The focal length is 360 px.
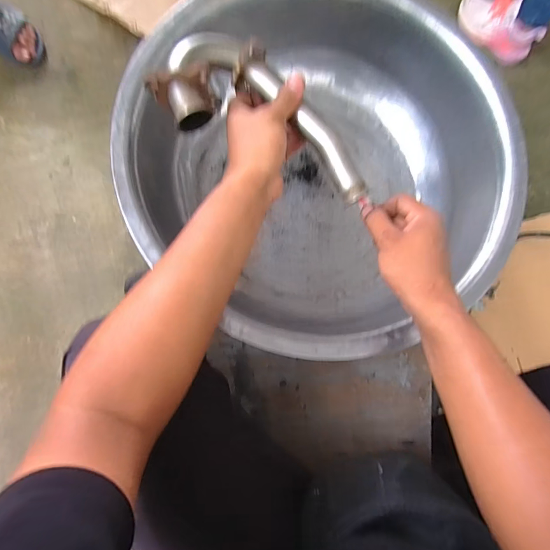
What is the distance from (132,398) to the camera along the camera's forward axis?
10.27 inches

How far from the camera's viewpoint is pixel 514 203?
0.457 meters

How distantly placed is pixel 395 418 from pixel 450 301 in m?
0.293

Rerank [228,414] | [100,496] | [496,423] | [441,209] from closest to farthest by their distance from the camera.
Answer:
[100,496]
[496,423]
[228,414]
[441,209]

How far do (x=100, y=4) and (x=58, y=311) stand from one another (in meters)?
0.816

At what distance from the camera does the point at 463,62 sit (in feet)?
1.581

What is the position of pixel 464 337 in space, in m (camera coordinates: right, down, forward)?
(0.166, 0.055, 0.314)

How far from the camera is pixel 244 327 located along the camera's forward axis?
1.293 feet

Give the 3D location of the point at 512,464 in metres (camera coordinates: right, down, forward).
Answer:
(0.187, 0.149, 0.281)

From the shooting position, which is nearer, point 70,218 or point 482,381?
point 482,381

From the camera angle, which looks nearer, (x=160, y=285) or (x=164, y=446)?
(x=160, y=285)

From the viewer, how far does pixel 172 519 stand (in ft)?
1.146

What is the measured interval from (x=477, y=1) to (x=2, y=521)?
1450 millimetres

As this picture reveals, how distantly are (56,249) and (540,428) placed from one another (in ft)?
3.140

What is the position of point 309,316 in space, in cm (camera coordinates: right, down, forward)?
(5.2, 6.2, 54.2)

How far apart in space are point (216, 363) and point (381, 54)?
51.9 cm

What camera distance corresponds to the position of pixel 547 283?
0.980m

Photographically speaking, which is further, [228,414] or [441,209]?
[441,209]

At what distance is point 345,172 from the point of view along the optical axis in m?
0.381

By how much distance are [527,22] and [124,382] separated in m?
1.330

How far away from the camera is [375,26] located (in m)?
0.504

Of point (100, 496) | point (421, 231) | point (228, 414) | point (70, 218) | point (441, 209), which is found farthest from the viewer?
point (70, 218)

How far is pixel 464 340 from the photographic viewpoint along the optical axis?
313 millimetres
